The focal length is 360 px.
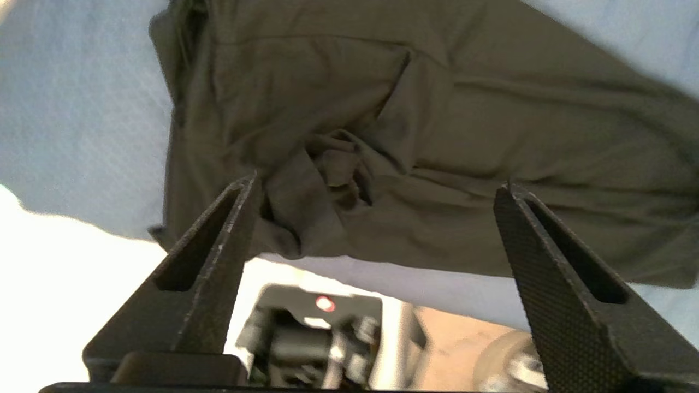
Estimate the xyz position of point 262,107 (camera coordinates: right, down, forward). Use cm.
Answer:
(-6.3, -6.4, 24.4)

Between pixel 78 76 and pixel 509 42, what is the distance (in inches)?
12.84

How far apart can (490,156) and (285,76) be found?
190mm

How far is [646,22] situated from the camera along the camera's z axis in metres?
0.335

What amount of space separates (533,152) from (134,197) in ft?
1.143

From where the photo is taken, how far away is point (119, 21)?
23.1cm

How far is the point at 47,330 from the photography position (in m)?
0.801

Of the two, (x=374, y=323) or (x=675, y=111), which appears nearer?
(x=675, y=111)

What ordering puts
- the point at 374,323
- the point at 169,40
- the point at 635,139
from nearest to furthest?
the point at 169,40
the point at 635,139
the point at 374,323

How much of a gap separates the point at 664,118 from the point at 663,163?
0.046 metres

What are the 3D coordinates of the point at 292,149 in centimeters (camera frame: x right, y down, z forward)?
(-4.1, -3.4, 23.8)

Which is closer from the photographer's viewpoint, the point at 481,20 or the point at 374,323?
the point at 481,20

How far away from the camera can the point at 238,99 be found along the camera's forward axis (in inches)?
9.49

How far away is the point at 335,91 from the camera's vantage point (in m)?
0.253

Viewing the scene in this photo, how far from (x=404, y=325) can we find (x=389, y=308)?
0.061m

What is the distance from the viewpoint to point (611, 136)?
33.4cm

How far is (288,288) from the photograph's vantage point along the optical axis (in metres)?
0.683

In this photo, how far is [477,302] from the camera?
0.407 meters

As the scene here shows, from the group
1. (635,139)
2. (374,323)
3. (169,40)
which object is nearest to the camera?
(169,40)

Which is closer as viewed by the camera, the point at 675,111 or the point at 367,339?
the point at 675,111

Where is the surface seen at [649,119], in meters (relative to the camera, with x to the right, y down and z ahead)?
(0.286, -0.077, 0.337)

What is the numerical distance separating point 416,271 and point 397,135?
162 millimetres

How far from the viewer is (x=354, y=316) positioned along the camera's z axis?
77.0 cm
